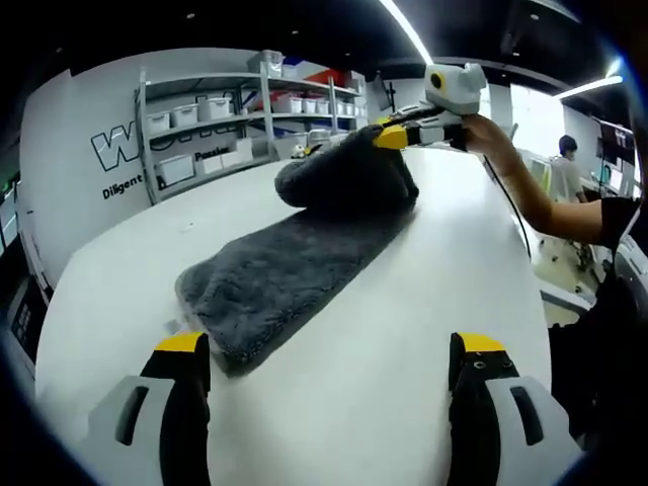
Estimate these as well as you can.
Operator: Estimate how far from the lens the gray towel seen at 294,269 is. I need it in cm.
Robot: 22 centimeters
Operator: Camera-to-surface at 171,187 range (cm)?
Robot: 166 centimeters
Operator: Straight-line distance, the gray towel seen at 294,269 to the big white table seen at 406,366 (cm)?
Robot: 14 centimeters
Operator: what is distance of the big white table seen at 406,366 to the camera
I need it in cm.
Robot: 12 centimeters
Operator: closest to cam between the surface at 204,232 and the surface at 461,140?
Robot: The surface at 461,140
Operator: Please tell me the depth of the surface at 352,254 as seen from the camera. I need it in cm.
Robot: 23 centimeters
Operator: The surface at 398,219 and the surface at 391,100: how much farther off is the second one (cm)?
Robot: 157 centimeters
